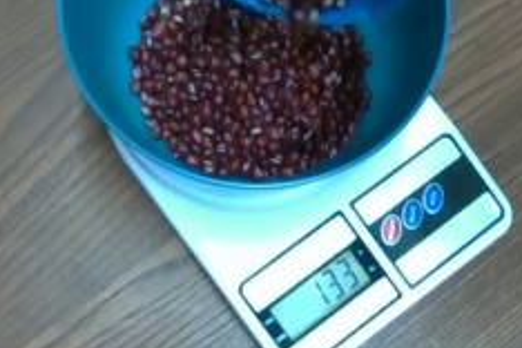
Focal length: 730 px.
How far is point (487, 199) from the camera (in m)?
0.388
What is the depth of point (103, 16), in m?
0.338
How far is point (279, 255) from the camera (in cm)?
37.2
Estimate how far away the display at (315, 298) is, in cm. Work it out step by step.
True size ≈ 5.1 cm
Edges: (282, 324), (360, 264)
Apparent size = sqrt((360 - 282)^2 + (324 - 264)^2) = 98 px
Depth = focal length * true size / apparent size = 730 * 5.1 / 98 = 38.0 cm
